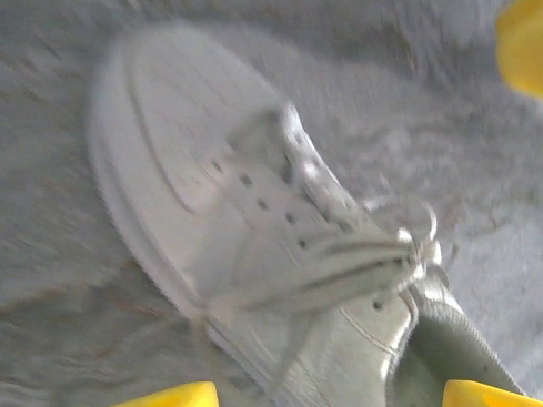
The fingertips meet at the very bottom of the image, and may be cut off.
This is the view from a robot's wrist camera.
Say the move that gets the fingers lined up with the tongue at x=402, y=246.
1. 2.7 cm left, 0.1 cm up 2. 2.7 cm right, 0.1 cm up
2.
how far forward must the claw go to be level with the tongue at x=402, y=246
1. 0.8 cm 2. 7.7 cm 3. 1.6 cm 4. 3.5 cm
2.
